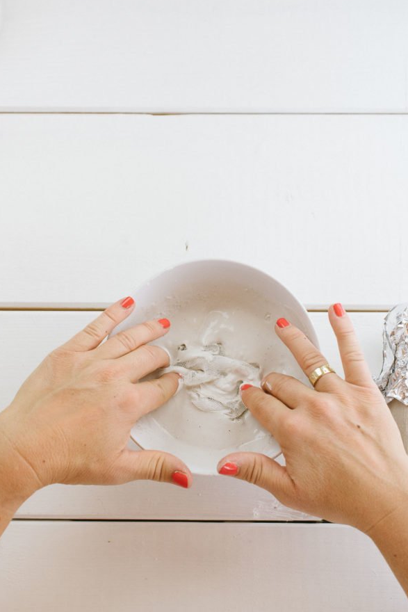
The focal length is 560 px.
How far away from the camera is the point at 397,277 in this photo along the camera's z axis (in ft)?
2.29

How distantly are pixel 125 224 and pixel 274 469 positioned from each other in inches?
14.2

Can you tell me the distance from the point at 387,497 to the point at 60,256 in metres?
0.47

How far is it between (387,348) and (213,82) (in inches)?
16.3

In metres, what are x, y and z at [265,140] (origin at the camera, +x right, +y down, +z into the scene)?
(0.08, -0.22, 0.73)

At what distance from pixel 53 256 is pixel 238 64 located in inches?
14.1

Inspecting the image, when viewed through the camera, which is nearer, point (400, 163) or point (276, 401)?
point (276, 401)

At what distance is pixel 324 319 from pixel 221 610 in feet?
1.15

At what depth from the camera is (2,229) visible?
2.34 feet

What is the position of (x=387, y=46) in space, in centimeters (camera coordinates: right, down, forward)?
(25, -35, 76)

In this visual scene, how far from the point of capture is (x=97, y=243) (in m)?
0.71

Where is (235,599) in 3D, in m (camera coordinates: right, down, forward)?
(0.04, 0.32, 0.61)

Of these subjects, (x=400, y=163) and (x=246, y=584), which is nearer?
(x=246, y=584)

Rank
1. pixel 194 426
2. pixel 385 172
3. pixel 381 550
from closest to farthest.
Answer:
1. pixel 381 550
2. pixel 194 426
3. pixel 385 172

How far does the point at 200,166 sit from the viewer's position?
2.37ft

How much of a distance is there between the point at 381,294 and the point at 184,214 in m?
0.27

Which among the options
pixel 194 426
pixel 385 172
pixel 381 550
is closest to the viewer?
pixel 381 550

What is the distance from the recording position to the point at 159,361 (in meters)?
0.59

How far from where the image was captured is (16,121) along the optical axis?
0.74 meters

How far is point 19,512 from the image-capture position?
635mm

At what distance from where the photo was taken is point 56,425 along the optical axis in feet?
1.66

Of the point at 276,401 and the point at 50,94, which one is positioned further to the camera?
the point at 50,94

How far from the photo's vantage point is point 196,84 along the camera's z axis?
745mm
